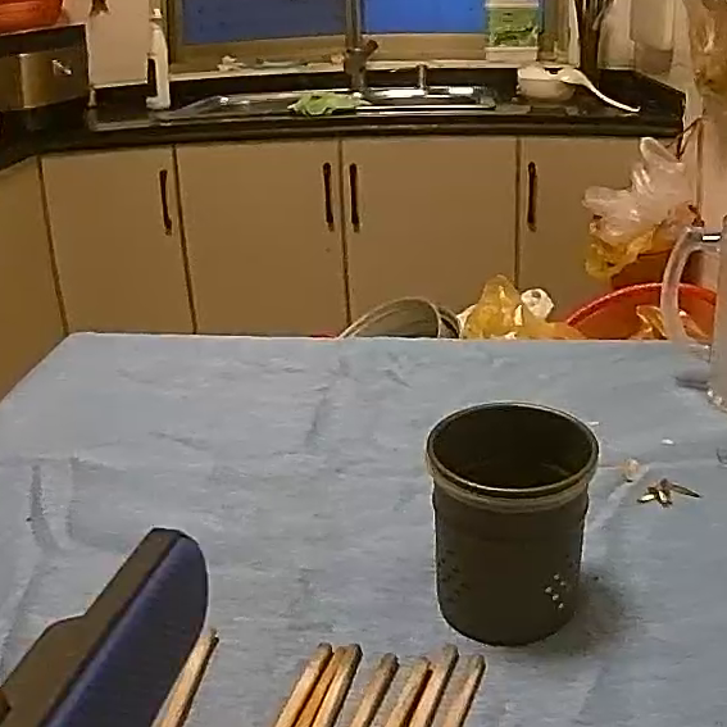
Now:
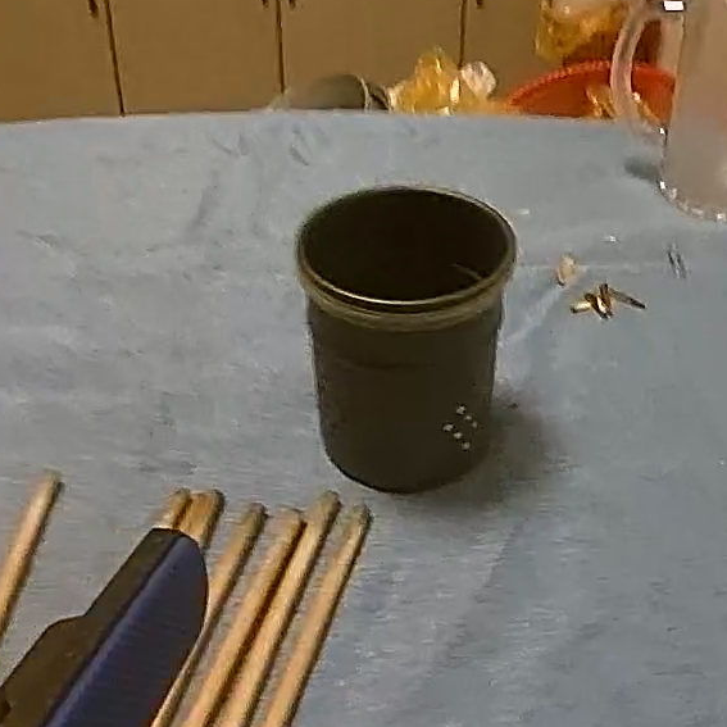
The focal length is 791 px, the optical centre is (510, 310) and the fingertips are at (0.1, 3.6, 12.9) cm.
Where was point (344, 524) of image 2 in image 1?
[463, 669]
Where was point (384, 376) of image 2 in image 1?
[498, 548]
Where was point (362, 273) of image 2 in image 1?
[477, 468]
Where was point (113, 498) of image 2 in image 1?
[267, 650]
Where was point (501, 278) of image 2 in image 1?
[587, 474]
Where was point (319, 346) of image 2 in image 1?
[442, 527]
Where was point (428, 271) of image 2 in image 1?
[528, 468]
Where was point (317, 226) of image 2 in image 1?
[440, 432]
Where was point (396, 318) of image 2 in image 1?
[508, 502]
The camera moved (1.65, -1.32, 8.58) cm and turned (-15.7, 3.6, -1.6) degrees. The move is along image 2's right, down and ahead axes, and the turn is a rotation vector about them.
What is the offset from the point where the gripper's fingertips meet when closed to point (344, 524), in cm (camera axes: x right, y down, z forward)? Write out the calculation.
Same point in image 1: (463, 669)
Lens distortion: too large to triangulate
Estimated depth ≈ 29.9 cm
Right of the camera ≈ -6.5 cm
Down from the camera ≈ 8.4 cm
From the fingertips = (right, down, depth) − fingertips = (-6.5, 8.4, 29.9) − (0.1, 3.6, 12.9) = (-6.6, 4.8, 17.0) cm
Is that point where the fingertips would close? no
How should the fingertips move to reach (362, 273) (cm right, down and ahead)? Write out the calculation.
Same point in image 1: (477, 468)
Lens distortion: small
With the camera's turn undone = (477, 468) rotated by (15.7, -3.6, 1.6) degrees = (426, 248)
Parallax in x = 426 − 362 = 64 px
Pixels from centre = 426 − 510 = -84 px
Depth = (focal length × move right − pixels from centre × move ahead) / parallax = (791 × 1.65 − (-84) × 8.58) / 64 = (1305.15 − (-720.72)) / 64 = 2025.87 / 64 = 31.7 cm
Right of the camera = (x − centre x) × depth / focal length = (362 − 510) × 31.7 / 791 = -5.9 cm
Down from the camera = (y − centre y) × depth / focal length = (273 − 310) × 31.7 / 791 = -1.5 cm
From the fingertips = (right, down, depth) − fingertips = (-5.9, -1.5, 31.7) − (0.1, 3.6, 12.9) = (-6.0, -5.1, 18.8) cm
Is that point where the fingertips would close? no
